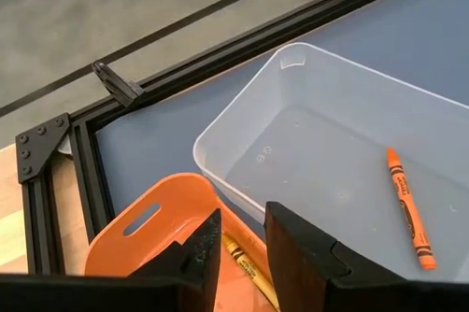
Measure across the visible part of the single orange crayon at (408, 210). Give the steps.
Real size ≈ 9.1 cm
Edge pixels: (387, 149), (430, 269)
Size in the image = √((430 - 387)² + (269 - 149)²) = 127 px
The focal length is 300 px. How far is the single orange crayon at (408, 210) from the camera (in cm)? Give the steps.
Distance = focal length · real size / size in the image = 300 · 9.1 / 127 = 21.5 cm
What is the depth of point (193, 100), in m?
0.32
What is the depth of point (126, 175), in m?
0.29
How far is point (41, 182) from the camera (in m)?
0.29
